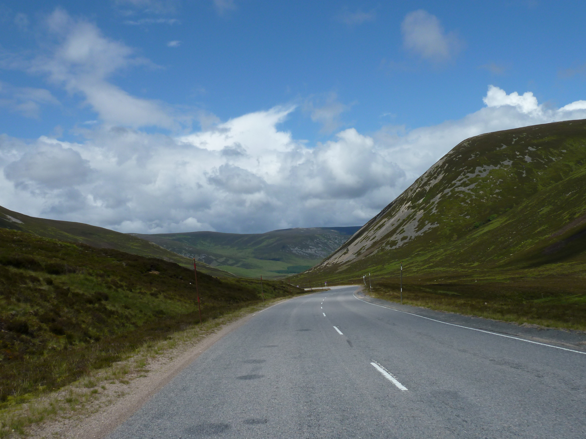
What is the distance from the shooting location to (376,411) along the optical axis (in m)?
6.26

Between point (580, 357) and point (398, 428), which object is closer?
point (398, 428)

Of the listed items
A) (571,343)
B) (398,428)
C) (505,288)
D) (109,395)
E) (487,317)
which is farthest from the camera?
(505,288)

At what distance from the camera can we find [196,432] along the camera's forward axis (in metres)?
5.75

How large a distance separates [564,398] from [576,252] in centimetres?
8816

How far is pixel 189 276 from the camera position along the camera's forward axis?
4759 cm

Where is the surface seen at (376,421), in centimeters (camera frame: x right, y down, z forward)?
(129, 312, 578)

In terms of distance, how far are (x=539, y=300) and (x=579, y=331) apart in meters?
28.4

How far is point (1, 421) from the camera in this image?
6.72 metres

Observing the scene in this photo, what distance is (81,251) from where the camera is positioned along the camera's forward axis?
128ft

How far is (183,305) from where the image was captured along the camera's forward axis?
32492 millimetres

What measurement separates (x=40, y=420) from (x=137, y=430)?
217cm

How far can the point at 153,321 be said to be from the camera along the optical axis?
82.3ft

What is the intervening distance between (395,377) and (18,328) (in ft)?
52.8

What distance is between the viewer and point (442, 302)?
31910 millimetres

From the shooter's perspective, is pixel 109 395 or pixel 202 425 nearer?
pixel 202 425

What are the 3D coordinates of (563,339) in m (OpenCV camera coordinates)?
(9.23, 4.12, 12.78)

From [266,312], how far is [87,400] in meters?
24.7

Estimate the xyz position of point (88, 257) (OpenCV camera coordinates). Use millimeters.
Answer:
(-19971, 3771, 37062)

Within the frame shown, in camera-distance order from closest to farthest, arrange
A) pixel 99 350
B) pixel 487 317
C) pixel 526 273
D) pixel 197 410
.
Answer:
1. pixel 197 410
2. pixel 99 350
3. pixel 487 317
4. pixel 526 273

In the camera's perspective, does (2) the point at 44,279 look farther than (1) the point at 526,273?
No

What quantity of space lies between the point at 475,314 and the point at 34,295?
24.5 m

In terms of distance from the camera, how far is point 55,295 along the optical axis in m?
21.8
